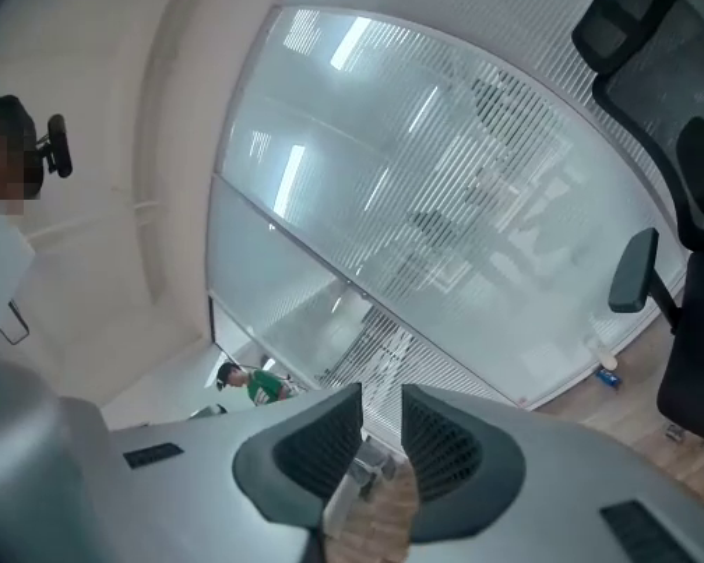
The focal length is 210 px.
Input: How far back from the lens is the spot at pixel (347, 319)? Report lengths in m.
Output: 1.035
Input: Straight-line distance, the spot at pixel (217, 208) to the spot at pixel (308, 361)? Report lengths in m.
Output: 1.151
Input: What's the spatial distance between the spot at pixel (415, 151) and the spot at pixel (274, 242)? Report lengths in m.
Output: 0.807
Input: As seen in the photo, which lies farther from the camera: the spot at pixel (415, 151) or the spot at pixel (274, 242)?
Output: spot at pixel (274, 242)
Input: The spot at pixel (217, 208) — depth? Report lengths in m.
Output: 1.236
